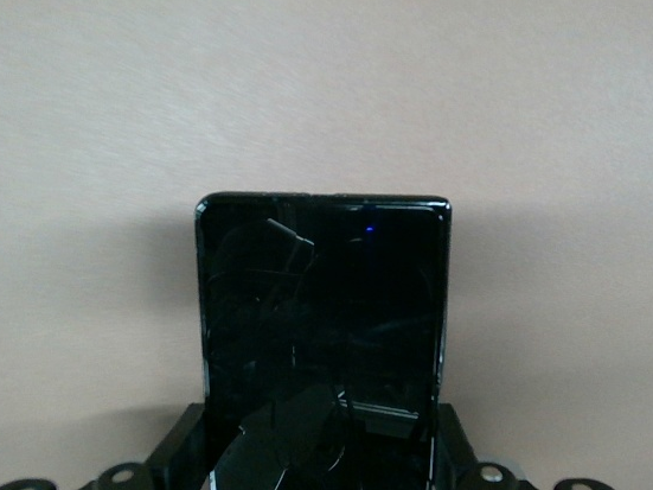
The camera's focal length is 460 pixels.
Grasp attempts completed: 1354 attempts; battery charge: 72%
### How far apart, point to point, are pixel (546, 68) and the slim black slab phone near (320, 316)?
0.119 m

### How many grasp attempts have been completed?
1354 attempts

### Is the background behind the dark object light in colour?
Yes, the background is a light beige colour.

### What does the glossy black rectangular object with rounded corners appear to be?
A phone or similar touchscreen device

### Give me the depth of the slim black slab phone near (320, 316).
0.128 m

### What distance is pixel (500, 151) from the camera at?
0.162 m

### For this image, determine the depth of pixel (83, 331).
0.156 m

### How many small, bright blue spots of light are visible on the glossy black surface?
One

